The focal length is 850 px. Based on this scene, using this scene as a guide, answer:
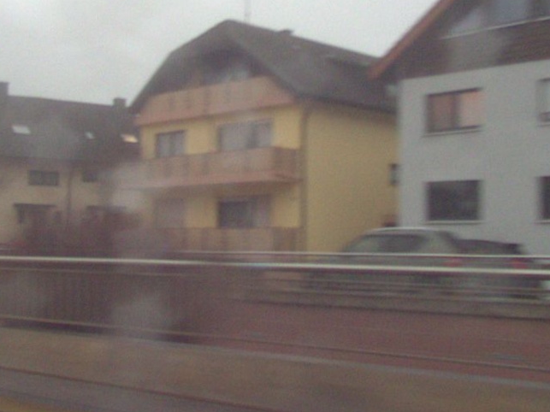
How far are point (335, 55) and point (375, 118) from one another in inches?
205

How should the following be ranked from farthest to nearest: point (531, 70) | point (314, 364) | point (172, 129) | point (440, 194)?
1. point (172, 129)
2. point (440, 194)
3. point (531, 70)
4. point (314, 364)

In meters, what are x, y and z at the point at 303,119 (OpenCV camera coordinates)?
(0.97, -3.03, 31.02)

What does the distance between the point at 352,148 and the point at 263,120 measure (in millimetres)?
3716

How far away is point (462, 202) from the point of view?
26.7m

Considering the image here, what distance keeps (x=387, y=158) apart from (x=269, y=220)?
6025 millimetres

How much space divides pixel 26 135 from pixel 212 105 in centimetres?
2514

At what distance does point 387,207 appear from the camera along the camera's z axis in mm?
34724

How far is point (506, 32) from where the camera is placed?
25.7 m

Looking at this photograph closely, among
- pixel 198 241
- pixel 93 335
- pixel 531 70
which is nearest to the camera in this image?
pixel 93 335

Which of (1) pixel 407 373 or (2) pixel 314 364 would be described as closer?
(1) pixel 407 373

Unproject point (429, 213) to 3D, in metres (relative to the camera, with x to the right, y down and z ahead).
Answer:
(4.81, 0.24, 27.47)

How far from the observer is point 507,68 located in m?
25.7

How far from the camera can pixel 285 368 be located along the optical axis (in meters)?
16.2

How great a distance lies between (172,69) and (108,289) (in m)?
27.3

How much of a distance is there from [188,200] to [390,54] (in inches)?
430

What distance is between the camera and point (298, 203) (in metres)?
30.8

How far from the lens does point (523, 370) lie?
13.7m

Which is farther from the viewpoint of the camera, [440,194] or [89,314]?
[440,194]

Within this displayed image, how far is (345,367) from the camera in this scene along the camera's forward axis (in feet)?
50.5

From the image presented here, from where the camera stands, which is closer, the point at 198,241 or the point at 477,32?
the point at 198,241

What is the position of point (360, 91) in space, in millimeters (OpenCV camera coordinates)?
(3366, -4431, 34707)

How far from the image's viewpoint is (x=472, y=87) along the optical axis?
87.0 ft
